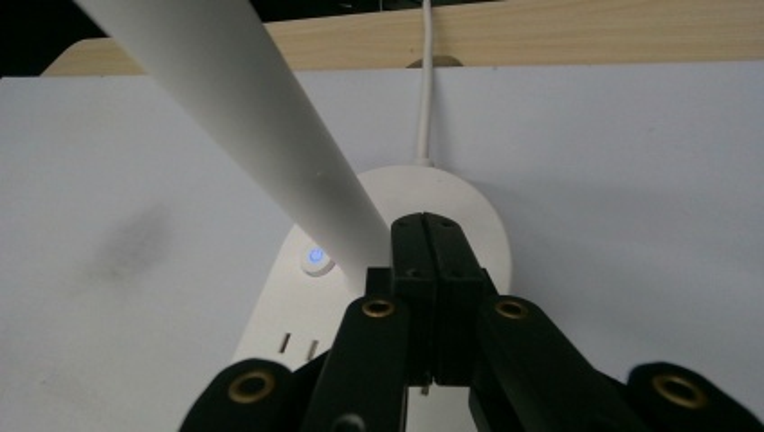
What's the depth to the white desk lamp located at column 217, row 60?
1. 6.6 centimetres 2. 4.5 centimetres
1.

